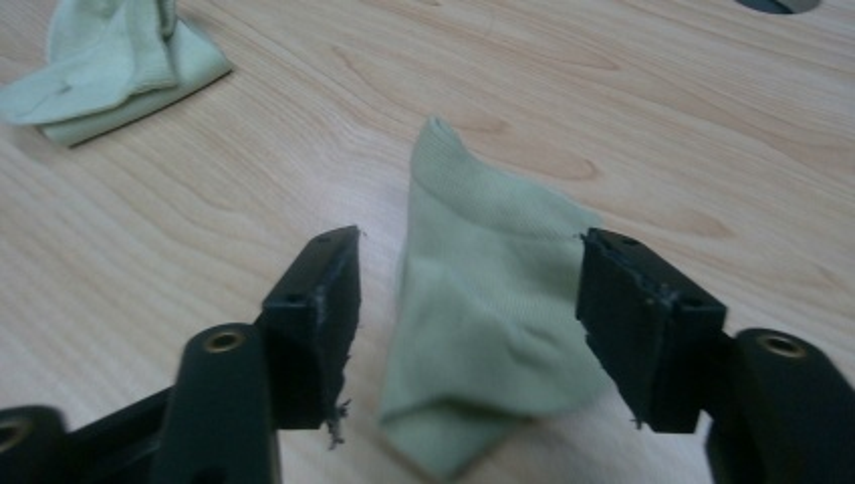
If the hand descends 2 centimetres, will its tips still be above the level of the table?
Yes
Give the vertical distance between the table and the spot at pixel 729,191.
0.0 centimetres
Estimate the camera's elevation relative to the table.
13.8 centimetres
